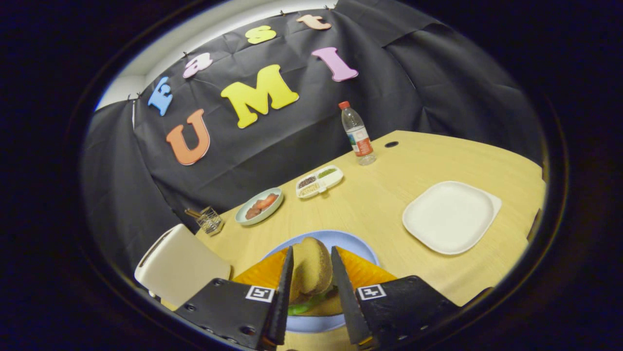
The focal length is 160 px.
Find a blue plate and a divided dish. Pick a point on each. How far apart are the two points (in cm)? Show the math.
Blue plate: at (355, 243), depth ≈ 20.6 cm
Divided dish: at (320, 181), depth ≈ 50.9 cm
Gap in the image plane ≈ 10.9 cm
Depth gap = 50.9 - 20.6 = 30.3 cm
Straight-line distance = √(gap in the image plane² + depth gap²) = √(10.9² + 30.3²) = 32.2 cm
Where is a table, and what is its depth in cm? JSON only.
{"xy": [389, 195], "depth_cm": 31.4}
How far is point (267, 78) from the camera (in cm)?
62.5
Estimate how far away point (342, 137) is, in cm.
78.2
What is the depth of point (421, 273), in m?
0.126
